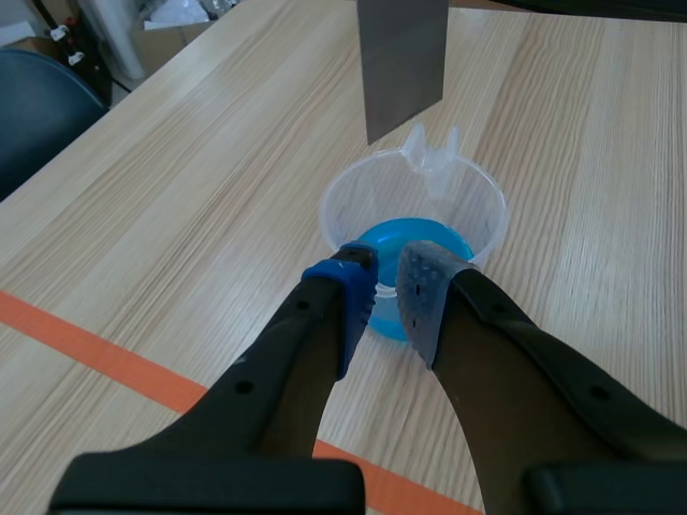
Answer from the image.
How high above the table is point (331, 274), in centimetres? 14.0 cm
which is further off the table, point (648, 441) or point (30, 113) Point (648, 441)
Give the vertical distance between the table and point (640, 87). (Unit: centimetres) 0.0 cm
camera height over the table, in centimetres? 24.3 cm
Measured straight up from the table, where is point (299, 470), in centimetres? 18.3 cm
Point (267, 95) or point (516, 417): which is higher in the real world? Point (516, 417)
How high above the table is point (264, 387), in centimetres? 16.4 cm
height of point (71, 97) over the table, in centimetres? 2.0 cm
